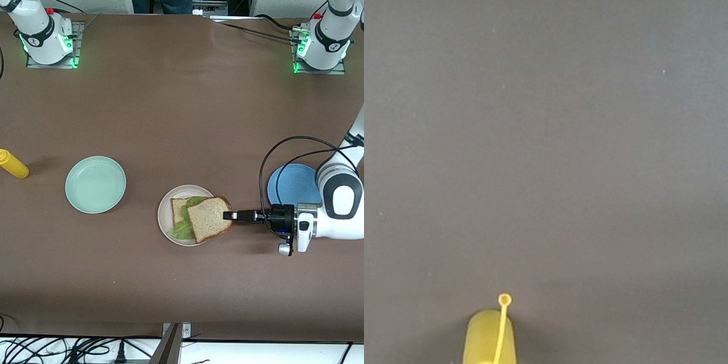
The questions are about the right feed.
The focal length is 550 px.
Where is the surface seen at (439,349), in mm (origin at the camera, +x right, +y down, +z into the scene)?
(-113, 179, 566)

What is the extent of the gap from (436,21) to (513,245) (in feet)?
0.769

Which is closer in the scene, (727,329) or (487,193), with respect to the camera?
(487,193)

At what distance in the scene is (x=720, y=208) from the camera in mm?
582

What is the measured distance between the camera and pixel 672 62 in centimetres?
56.4

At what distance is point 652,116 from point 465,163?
192mm

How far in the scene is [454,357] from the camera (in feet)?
1.866

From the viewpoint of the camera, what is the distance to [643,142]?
0.568 meters

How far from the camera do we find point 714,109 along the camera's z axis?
0.572 metres

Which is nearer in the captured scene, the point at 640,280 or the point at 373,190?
the point at 373,190

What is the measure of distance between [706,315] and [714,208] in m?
0.114

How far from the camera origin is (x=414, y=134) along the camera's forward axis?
1.782 feet

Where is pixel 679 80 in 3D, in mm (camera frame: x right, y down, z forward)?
(129, -99, 566)

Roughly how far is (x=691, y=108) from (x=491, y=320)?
0.289 meters

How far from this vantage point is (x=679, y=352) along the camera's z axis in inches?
23.31

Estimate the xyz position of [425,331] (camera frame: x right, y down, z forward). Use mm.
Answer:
(-128, 160, 563)

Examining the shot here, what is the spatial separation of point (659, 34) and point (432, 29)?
221 mm

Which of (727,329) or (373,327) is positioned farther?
(727,329)

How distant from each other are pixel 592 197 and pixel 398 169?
19.9 cm

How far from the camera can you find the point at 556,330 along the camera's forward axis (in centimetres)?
57.6

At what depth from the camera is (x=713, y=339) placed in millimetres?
595
